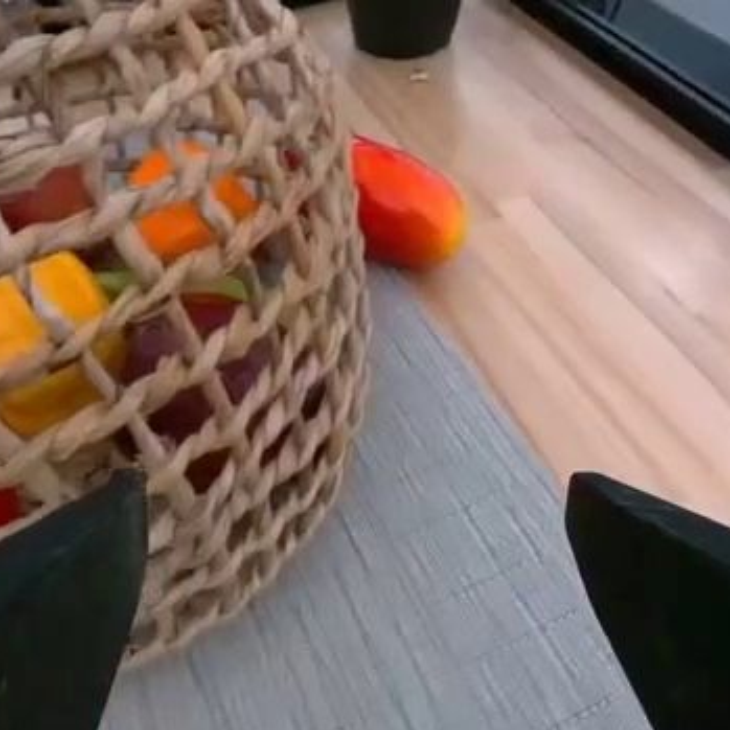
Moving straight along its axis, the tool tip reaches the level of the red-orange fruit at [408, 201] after 26.3 centimeters.
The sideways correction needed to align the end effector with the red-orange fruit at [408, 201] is 4.3 centimeters right.
